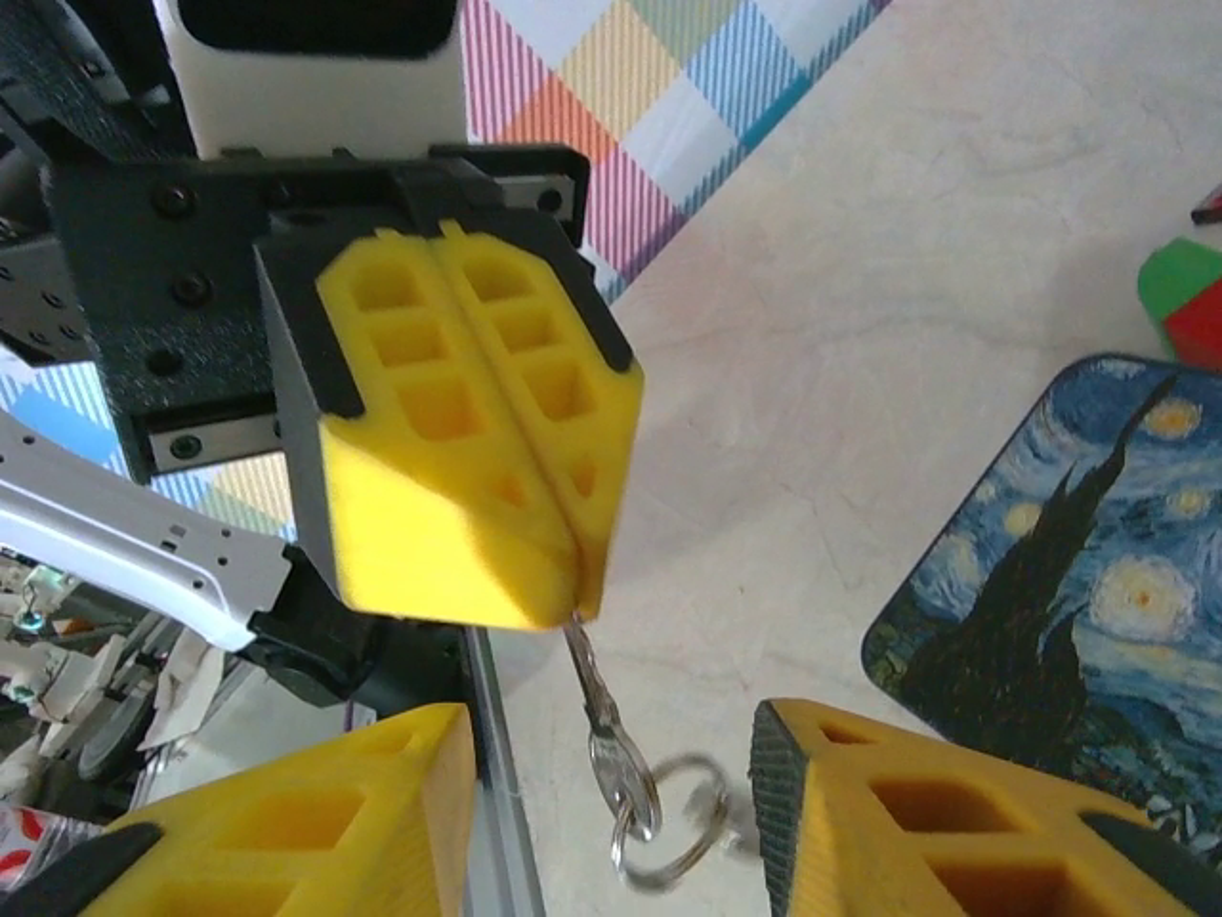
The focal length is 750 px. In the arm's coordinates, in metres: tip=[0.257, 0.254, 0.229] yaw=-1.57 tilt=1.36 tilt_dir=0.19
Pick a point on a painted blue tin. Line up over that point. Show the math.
Painted blue tin: at (1070, 574)
Spot straight below the gripper: below the image
Offset right in the image: about 0.048 m
Offset up in the image: about 0.087 m
Image right, in the arm's axes = (cos(yaw), sin(yaw)) = (cos(-1.57), sin(-1.57)) = (0.001, -1.000)
Image up, in the arm's axes = (-sin(yaw), cos(yaw)) = (1.000, 0.001)
Move = offset right * image right + offset up * image up = 0.048 * (0.001, -1.000) + 0.087 * (1.000, 0.001) = (0.087, -0.048) m
Goal = tip + move = (0.257, 0.254) + (0.087, -0.048) = (0.344, 0.206) m
Length of the move = sqrt(0.087^2 + (-0.048)^2) = 0.099 m
Lined up before the move (within 0.02 m)? 0.099 >= 0.02, so no
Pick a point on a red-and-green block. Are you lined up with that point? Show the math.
Red-and-green block: at (1188, 297)
Spot straight below the gripper: below the image
Offset right in the image: about 0.127 m
Offset up in the image: about 0.198 m
Image right, in the arm's axes = (cos(yaw), sin(yaw)) = (cos(-1.57), sin(-1.57)) = (0.001, -1.000)
Image up, in the arm's axes = (-sin(yaw), cos(yaw)) = (1.000, 0.001)
Move = offset right * image right + offset up * image up = 0.127 * (0.001, -1.000) + 0.198 * (1.000, 0.001) = (0.198, -0.127) m
Goal = tip + move = (0.257, 0.254) + (0.198, -0.127) = (0.455, 0.127) m
Length of the move = sqrt(0.198^2 + (-0.127)^2) = 0.235 m
Lined up (within 0.02 m)? 0.235 >= 0.02, so no
